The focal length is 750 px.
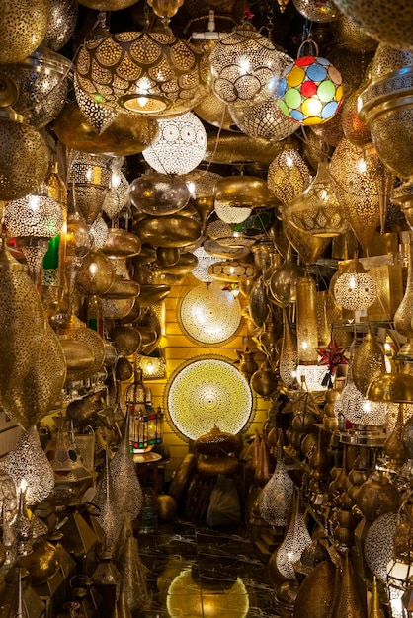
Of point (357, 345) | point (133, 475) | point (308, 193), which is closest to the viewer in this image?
point (308, 193)

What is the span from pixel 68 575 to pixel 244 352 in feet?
16.3

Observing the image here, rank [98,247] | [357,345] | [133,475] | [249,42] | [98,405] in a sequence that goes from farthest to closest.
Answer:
[133,475], [98,405], [357,345], [98,247], [249,42]

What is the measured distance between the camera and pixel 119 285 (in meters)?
3.19

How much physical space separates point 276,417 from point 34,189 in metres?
5.97

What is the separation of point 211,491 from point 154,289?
11.1 ft

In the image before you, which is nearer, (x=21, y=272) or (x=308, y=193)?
(x=21, y=272)

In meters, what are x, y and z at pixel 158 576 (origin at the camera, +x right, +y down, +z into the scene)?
(-0.38, 2.11, 5.93)

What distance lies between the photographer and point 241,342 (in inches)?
342

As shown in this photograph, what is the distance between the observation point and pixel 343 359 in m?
3.54

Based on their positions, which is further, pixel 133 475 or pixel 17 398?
pixel 133 475

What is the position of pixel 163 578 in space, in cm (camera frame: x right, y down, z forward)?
(-34, 211, 588)

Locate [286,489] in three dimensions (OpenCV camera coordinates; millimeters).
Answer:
(536, 1215, 5059)

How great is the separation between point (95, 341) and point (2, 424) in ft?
3.26

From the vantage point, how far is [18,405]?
119cm

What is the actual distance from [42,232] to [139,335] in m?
3.27

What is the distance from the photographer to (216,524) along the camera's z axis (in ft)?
24.6

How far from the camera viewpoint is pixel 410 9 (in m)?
0.53

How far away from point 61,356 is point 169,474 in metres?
7.49

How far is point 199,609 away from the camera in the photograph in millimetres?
5184

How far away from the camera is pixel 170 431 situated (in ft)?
28.0

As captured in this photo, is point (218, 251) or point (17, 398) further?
point (218, 251)

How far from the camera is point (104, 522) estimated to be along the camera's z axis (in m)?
4.34
